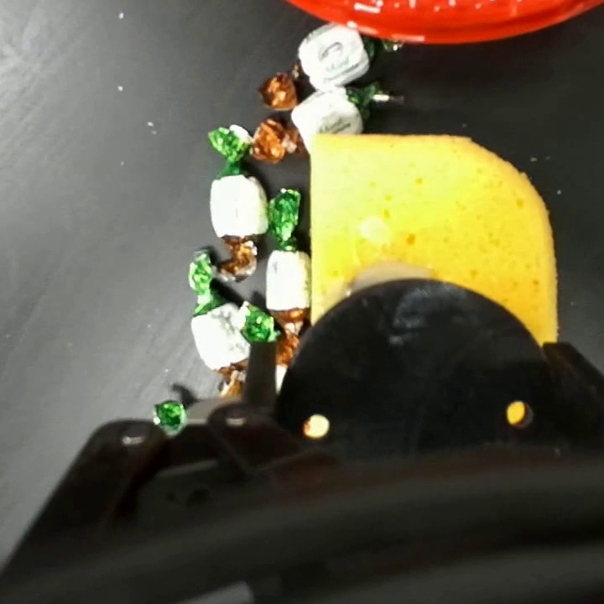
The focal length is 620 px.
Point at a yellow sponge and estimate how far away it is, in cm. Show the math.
Location: (424, 204)
Endpoints: (311, 236), (552, 239)
Apparent span = sqrt((552 - 311)^2 + (239 - 236)^2) = 241 px
Physical span ≈ 6.6 cm
Distance = focal length * physical span / apparent span = 620 * 6.6 / 241 = 17.0 cm
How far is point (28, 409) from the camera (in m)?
0.27
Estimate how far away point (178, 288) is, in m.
0.25
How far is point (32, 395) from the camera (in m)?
0.26
